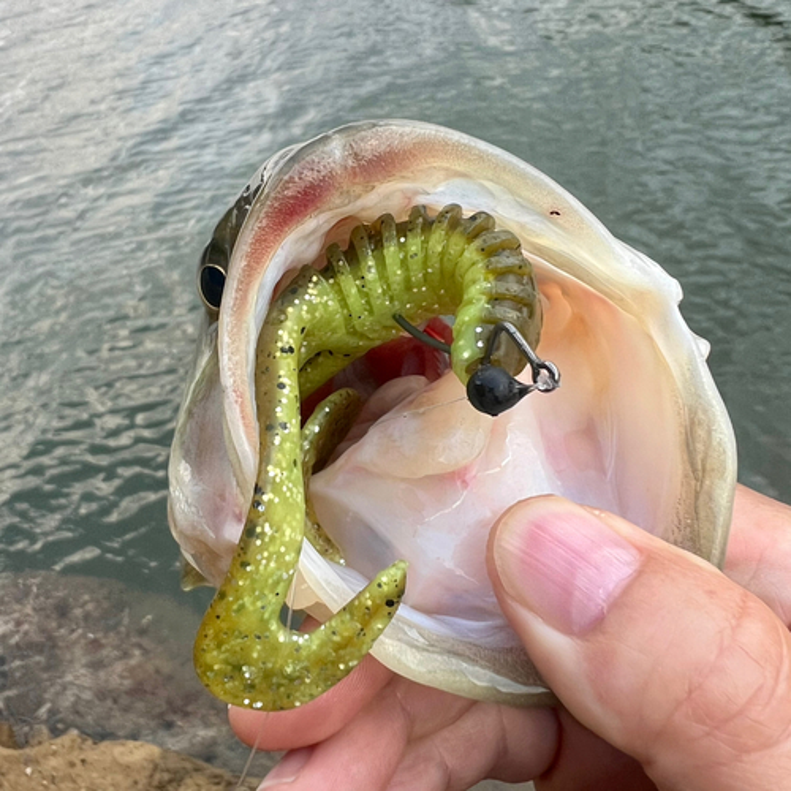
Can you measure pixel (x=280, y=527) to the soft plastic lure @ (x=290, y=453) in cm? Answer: About 0.9 cm
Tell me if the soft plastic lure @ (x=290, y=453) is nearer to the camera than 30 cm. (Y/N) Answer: Y
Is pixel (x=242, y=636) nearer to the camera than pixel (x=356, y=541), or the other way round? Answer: Pixel (x=242, y=636)
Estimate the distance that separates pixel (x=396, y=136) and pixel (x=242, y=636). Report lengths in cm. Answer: About 6.4 cm
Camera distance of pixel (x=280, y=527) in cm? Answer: About 14.5 cm
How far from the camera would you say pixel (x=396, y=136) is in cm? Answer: About 15.2 cm
